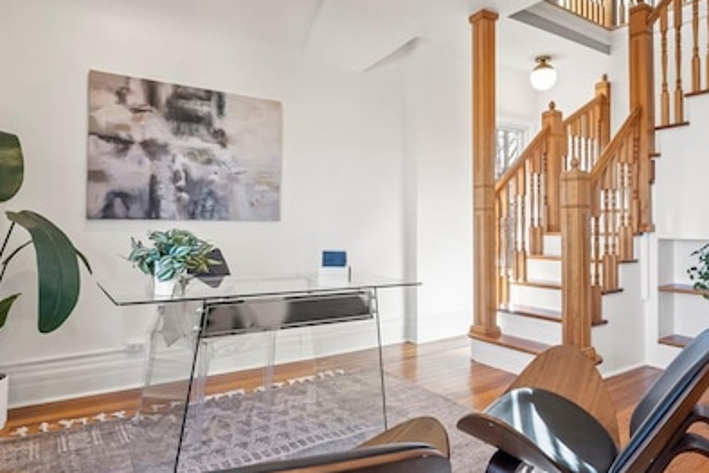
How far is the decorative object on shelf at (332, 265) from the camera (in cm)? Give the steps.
Endpoints: (334, 249), (334, 286)
Actual size ≈ 19.4 cm
Size in the image = 286 - 249 = 37 px
Focal length ≈ 480 px
Depth = focal length × actual size / size in the image = 480 × 19.4 / 37 = 251.7 cm
